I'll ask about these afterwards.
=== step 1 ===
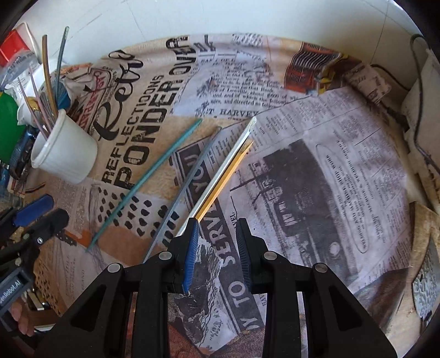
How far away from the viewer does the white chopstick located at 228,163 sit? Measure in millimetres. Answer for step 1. Roughly 175 mm.
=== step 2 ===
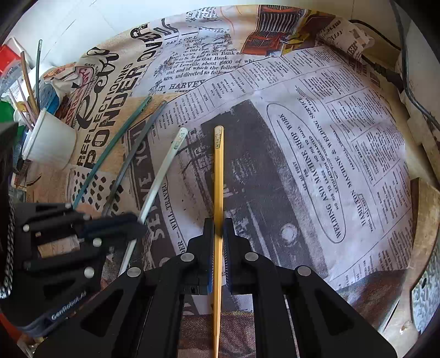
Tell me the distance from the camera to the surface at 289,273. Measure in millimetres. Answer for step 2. Depth: 68 mm.
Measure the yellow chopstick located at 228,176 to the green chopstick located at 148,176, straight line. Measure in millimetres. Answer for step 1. Around 91 mm, point to point.
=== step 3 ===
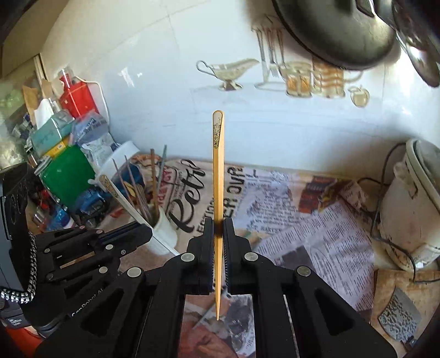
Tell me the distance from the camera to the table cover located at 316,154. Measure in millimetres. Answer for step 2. Around 121 mm.
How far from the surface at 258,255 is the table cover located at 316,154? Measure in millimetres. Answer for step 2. About 95 mm apart.
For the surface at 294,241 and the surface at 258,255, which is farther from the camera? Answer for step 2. The surface at 294,241, I'd say.
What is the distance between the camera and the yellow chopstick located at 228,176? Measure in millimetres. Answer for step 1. It's about 170 mm away.
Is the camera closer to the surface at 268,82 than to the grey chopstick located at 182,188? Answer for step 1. Nope
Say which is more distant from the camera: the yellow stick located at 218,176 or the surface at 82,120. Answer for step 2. The surface at 82,120, it's more distant.
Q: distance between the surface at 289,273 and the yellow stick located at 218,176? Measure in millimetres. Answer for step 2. Somewhere around 87 mm.
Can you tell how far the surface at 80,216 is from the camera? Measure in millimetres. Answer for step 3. That's 420 mm.
